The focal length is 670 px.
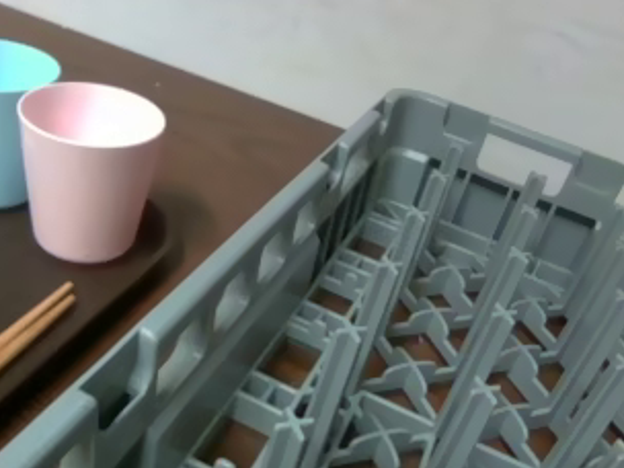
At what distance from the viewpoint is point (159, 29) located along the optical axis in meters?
0.665

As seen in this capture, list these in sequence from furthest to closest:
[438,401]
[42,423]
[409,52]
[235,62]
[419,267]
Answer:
[235,62] → [409,52] → [419,267] → [438,401] → [42,423]

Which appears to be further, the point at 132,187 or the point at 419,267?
the point at 419,267

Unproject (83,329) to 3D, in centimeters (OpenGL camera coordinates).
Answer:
(-11.6, -4.8, -33.6)

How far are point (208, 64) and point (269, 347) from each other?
401 millimetres

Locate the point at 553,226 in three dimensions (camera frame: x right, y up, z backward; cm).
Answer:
(17.1, 0.5, -47.3)

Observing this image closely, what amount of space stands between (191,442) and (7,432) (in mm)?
81

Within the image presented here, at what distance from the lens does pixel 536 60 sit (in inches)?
21.68

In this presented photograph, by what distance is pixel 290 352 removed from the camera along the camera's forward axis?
35.6 cm

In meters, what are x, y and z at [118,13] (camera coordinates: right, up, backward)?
(-0.195, 0.221, -0.674)

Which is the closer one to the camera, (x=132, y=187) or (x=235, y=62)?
(x=132, y=187)

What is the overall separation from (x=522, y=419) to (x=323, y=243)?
5.71 inches

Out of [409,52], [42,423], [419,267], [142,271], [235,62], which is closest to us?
[42,423]

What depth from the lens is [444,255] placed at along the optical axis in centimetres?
46.8

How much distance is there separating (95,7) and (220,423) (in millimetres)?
525

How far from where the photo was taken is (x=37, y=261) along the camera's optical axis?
0.374m

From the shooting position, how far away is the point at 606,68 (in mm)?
535

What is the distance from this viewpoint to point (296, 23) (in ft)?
2.005

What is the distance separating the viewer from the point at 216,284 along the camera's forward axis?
242mm

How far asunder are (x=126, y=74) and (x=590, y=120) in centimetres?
41.7

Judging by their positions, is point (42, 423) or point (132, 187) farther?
point (132, 187)

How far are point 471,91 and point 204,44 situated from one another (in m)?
0.261

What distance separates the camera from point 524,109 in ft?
1.874
